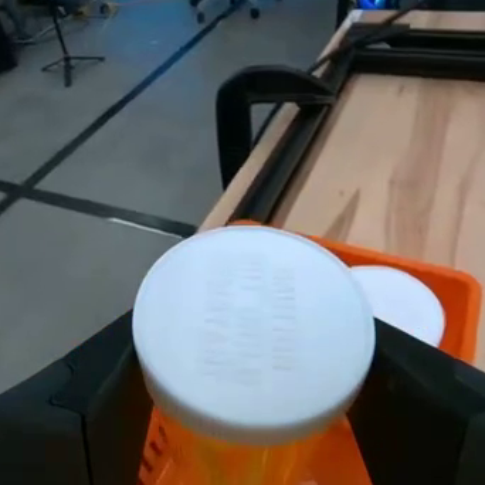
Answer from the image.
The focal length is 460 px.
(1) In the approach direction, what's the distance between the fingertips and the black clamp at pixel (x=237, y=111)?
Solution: Roughly 0.324 m.
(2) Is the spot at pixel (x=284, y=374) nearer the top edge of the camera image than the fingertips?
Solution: No.
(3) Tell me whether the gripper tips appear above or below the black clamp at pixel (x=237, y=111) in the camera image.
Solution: Below.
